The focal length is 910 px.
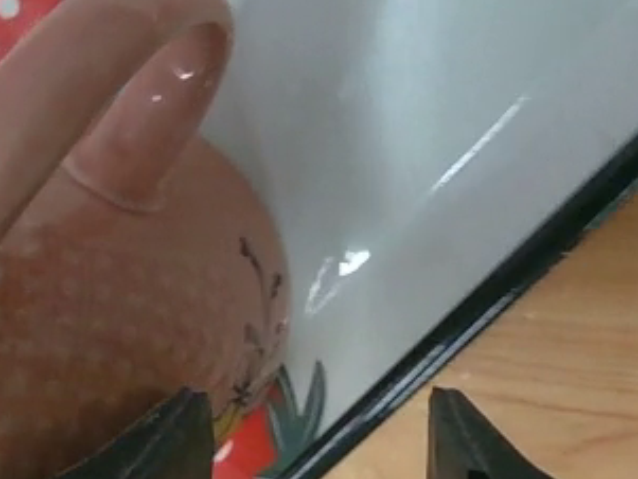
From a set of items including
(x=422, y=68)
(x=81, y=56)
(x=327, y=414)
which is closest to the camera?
(x=81, y=56)

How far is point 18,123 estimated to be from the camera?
0.114m

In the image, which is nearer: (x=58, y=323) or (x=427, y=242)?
(x=58, y=323)

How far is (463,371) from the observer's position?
0.617 ft

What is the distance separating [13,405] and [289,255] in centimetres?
7.8

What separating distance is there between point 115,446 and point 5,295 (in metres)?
0.029

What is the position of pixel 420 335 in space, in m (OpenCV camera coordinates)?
(0.020, 0.019, 0.175)

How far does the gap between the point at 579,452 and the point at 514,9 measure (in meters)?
0.091

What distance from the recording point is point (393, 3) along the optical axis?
0.540 feet

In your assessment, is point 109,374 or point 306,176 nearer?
point 109,374

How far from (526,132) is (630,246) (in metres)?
0.030

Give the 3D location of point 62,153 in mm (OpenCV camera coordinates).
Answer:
(-33, -11, 119)

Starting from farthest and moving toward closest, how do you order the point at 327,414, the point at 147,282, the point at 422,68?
the point at 327,414 > the point at 422,68 > the point at 147,282

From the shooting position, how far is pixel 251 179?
7.30 inches

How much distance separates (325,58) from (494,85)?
0.032 m

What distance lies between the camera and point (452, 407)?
0.426 ft

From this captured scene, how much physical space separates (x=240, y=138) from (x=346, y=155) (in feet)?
0.073

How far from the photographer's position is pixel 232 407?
0.556 ft

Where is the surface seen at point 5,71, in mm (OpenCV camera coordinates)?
(-39, -21, 117)

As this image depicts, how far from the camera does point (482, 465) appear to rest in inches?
4.05

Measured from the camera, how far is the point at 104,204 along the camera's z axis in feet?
0.488

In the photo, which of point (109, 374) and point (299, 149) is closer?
point (109, 374)

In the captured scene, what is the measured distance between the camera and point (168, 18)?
0.131 meters
